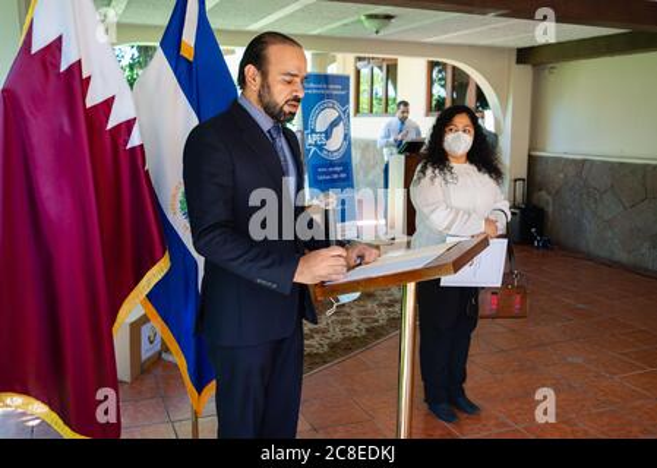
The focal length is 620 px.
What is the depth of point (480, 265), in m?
2.70
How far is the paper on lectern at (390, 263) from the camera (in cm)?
146.1
